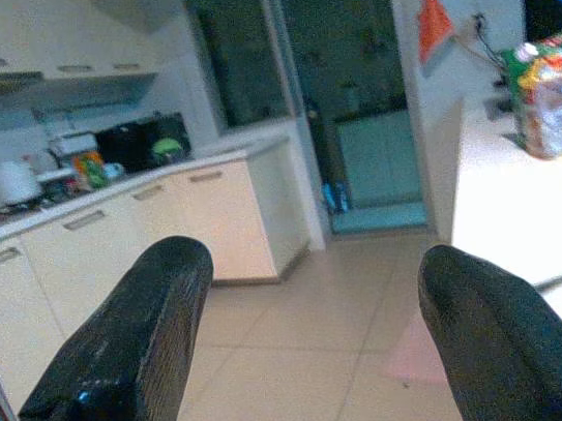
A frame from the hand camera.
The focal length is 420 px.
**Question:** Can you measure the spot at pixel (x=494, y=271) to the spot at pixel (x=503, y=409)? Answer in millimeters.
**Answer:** About 25 mm.

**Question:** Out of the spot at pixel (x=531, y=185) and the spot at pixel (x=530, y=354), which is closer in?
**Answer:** The spot at pixel (x=530, y=354).

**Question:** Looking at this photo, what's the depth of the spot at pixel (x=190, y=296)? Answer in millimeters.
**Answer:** About 87 mm.

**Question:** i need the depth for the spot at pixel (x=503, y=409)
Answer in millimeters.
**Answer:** About 67 mm.

